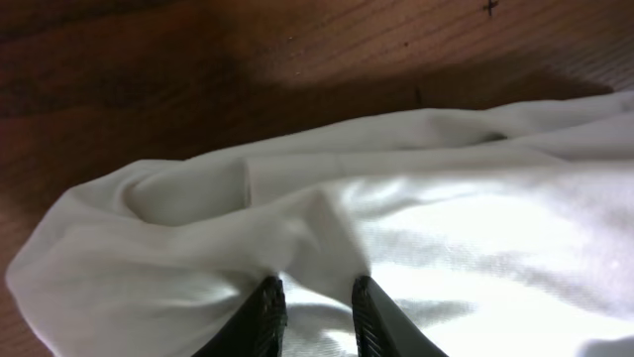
Operator: Along the approach axis, how far is the garment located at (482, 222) ahead of the jaws (metres)? Tell me briefly.
Robot: Still 0.020m.
Operator: Homework: given the wrist camera view, must the robot's hand move up or down to point directly at the garment? Answer in a sentence.
Robot: Move the hand up.
Operator: The garment sideways from the fingers: how far (metres)? Tell me briefly.
Robot: Probably 0.056m right.
